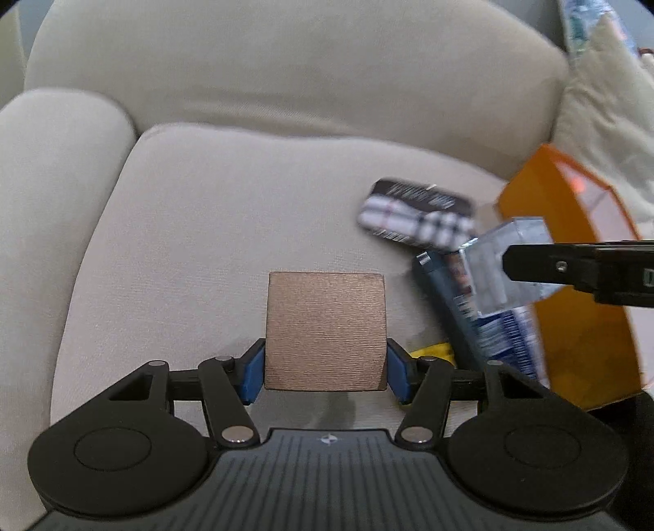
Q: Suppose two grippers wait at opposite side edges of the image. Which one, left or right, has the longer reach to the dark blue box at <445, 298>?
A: left
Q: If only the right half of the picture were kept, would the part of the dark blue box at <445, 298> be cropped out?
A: no
